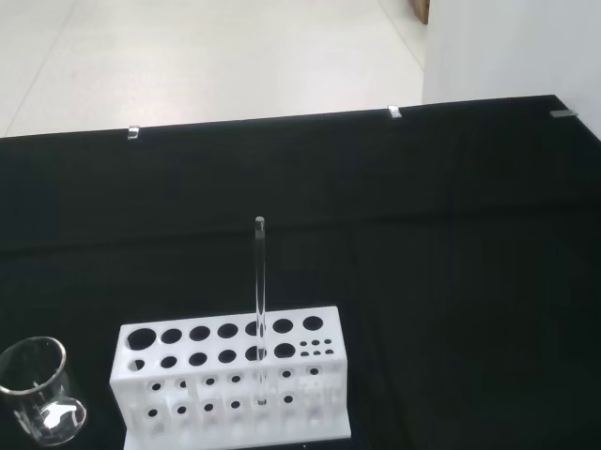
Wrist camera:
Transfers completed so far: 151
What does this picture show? A white rack with holes, holding a thin clear rod or tube, stands beside a small glass vessel on a black-covered surface.
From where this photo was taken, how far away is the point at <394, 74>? The camera is 293 cm from the point at <394, 74>.
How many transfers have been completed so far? 151 transfers
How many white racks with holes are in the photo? One
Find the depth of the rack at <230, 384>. I'd estimate 60 cm.
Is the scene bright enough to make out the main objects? Yes, the lighting is bright enough to see the main objects clearly.
